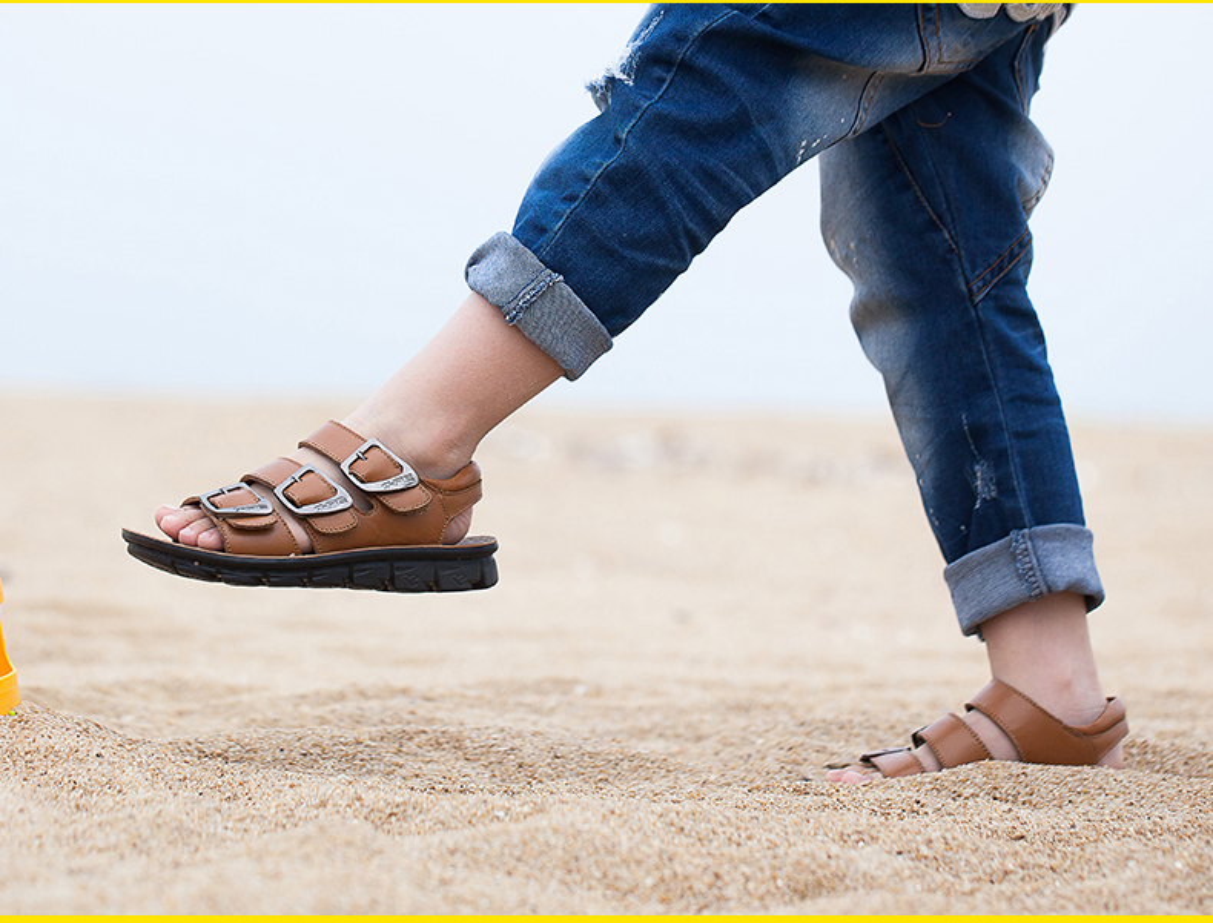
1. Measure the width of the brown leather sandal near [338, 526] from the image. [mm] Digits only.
82
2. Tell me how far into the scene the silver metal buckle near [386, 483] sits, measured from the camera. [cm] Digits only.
75.9
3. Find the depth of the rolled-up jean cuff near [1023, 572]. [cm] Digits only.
82.4
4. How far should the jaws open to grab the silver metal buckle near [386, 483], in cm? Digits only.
2.4
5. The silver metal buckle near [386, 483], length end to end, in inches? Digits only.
1.5
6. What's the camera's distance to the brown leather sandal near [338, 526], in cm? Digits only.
75.6
